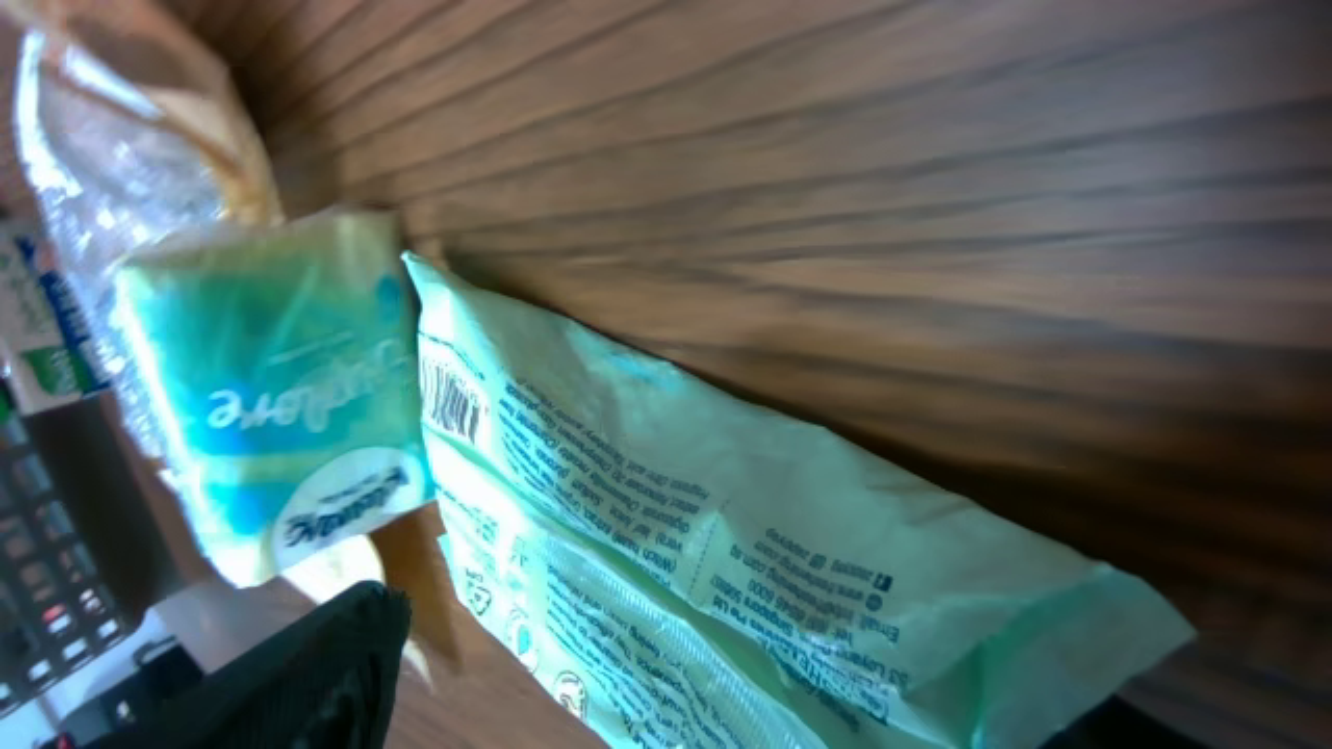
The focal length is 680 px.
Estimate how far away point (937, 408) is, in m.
0.084
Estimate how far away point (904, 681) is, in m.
0.077
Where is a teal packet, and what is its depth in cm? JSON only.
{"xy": [265, 313], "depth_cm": 12.7}
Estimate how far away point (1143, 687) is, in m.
0.079
